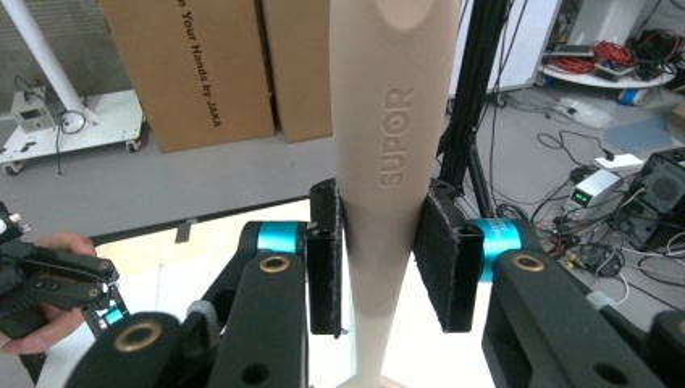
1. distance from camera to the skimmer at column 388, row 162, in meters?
0.08 meters
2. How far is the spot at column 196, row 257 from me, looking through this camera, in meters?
0.54 meters
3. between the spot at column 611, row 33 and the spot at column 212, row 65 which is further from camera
the spot at column 611, row 33
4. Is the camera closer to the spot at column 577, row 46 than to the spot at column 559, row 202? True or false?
false
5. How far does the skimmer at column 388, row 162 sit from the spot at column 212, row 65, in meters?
1.82 meters
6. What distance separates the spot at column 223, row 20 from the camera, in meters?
1.57 meters
